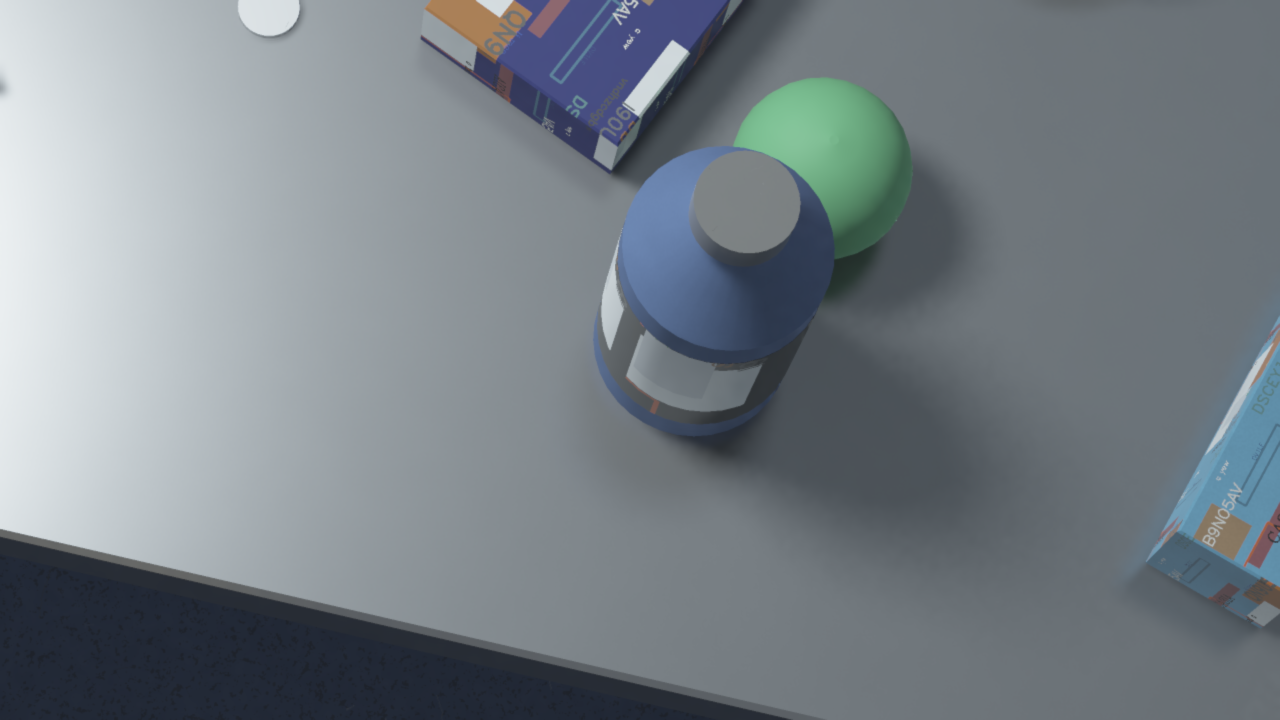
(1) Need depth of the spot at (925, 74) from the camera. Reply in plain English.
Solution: The depth of the spot at (925, 74) is 4.1 ft.
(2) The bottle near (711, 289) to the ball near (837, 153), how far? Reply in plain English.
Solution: The estimated distance from the ball near (837, 153) to the bottle near (711, 289) is 0.3 ft.
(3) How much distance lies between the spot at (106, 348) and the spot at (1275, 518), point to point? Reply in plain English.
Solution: The 3D distance between the spot at (106, 348) and the spot at (1275, 518) comes to 1.2 ft.
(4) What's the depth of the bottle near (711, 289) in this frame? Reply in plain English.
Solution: From the lens, the bottle near (711, 289) is about 3.6 ft away.
